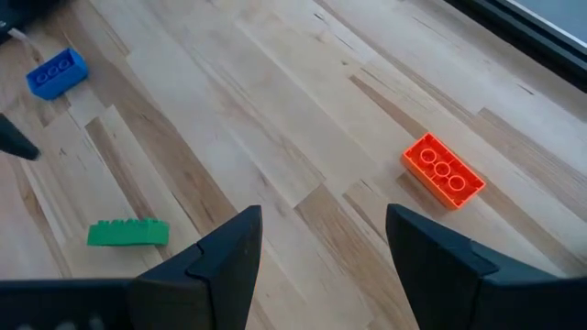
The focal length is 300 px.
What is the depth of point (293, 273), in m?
0.274
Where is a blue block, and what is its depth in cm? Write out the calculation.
Location: (61, 72)
Endpoints: (31, 92), (82, 59)
Apparent size = √((82 - 31)² + (92 - 59)²) = 61 px
True size ≈ 7.1 cm
Depth = focal length · true size / apparent size = 300 · 7.1 / 61 = 34.9 cm
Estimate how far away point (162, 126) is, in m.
0.344
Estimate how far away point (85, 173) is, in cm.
34.2
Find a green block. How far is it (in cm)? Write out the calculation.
Location: (116, 233)
Endpoints: (89, 232), (168, 232)
Apparent size = 168 - 89 = 79 px
True size ≈ 7.3 cm
Depth = focal length · true size / apparent size = 300 · 7.3 / 79 = 27.7 cm
